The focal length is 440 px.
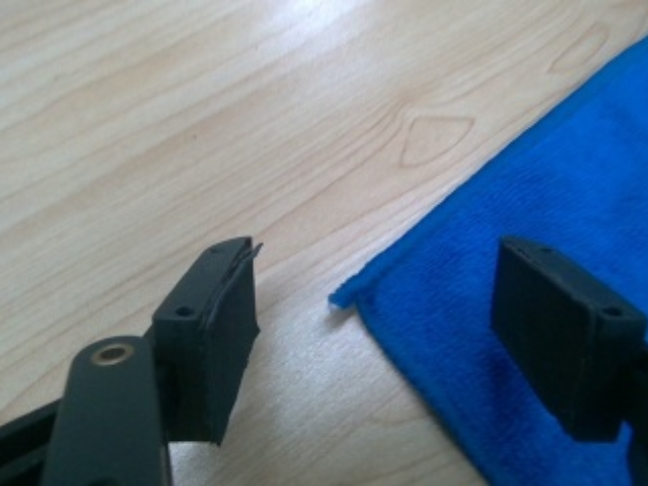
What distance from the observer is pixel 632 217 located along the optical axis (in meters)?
0.128

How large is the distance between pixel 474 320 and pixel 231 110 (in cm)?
9.9

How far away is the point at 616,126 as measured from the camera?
0.141 meters

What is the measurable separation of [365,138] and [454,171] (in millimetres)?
30

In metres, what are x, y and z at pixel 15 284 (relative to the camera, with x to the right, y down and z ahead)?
(-0.083, 0.011, 0.119)

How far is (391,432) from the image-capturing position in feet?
0.345

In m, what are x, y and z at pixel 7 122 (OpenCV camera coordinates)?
(-0.102, -0.039, 0.141)

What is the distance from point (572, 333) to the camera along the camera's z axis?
69 millimetres

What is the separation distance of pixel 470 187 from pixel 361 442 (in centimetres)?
7.9

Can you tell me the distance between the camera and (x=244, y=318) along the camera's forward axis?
3.43 inches

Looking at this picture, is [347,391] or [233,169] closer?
[347,391]

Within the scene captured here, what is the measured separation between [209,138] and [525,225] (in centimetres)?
9.7

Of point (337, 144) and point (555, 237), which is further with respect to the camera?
point (337, 144)

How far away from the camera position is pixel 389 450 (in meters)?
0.104

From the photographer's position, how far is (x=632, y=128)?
140 mm

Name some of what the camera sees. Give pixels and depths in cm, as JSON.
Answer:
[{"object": "blue cloth", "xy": [630, 183], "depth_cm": 13.2}]

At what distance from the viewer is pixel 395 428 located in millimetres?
106

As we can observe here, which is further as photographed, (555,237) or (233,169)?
(233,169)
